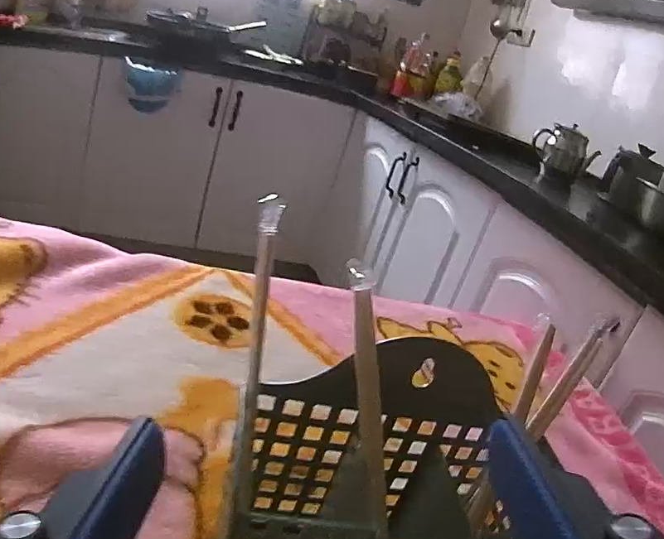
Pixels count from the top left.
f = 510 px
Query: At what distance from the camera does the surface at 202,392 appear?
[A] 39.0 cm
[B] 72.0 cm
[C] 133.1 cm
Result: A
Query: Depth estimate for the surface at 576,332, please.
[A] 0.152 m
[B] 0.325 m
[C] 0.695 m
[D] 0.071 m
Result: C
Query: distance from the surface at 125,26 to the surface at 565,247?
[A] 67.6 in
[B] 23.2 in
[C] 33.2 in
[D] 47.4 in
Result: A
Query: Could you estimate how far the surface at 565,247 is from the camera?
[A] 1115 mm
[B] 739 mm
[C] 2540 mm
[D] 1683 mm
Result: B
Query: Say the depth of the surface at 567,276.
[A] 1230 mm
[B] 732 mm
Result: B
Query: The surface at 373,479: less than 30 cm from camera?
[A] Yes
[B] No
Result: A
